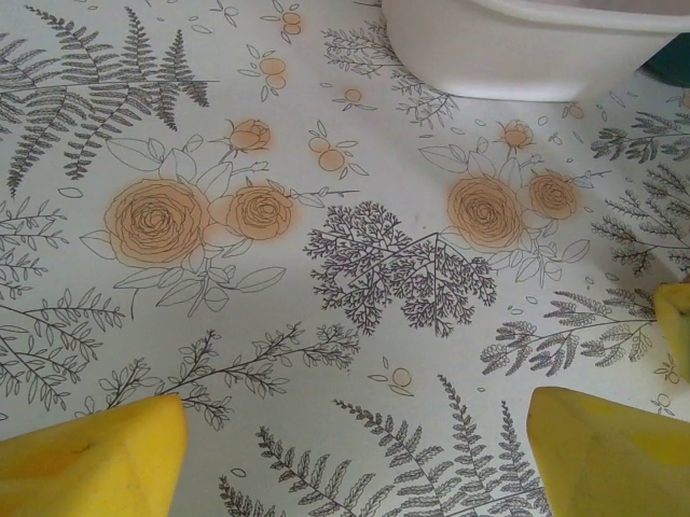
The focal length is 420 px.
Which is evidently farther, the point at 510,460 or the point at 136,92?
the point at 136,92

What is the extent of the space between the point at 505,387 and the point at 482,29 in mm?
150

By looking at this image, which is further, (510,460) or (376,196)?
(376,196)

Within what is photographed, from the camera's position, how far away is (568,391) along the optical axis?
0.087m

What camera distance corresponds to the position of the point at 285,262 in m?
0.174

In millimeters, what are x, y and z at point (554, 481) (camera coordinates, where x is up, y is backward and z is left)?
(-45, -84, -41)

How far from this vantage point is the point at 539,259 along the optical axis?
19.8 centimetres

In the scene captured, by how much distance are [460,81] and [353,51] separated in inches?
2.39

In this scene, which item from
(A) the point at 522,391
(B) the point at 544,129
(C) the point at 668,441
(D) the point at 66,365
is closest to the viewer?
(C) the point at 668,441

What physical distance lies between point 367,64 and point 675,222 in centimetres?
18.6

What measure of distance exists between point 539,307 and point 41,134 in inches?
8.98

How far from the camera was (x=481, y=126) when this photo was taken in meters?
0.223

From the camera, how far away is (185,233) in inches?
6.71

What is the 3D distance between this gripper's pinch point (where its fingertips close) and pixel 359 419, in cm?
6.8

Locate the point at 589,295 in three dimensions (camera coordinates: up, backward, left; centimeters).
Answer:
(-1.7, -19.6, -11.3)

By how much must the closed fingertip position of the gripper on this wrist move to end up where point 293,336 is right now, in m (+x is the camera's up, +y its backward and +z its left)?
(0.004, -0.070, 0.023)

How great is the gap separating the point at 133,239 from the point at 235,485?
0.100 meters

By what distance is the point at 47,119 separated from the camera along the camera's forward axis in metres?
0.178

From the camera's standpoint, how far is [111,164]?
0.576 ft

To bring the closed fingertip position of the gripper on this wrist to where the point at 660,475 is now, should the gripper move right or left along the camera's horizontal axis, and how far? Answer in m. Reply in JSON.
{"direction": "right", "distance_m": 0.042}

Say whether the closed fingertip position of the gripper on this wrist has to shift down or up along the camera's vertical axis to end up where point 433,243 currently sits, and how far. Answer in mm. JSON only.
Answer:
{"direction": "up", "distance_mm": 41}

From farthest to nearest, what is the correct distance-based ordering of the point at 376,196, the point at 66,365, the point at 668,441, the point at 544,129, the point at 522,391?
the point at 544,129 → the point at 376,196 → the point at 522,391 → the point at 66,365 → the point at 668,441

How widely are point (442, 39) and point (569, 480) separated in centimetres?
18.0

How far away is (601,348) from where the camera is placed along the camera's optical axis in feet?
0.612

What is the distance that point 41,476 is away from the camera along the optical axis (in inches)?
2.46

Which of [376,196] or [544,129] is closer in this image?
[376,196]

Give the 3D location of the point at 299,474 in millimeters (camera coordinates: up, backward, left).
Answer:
(-75, -146, 17)
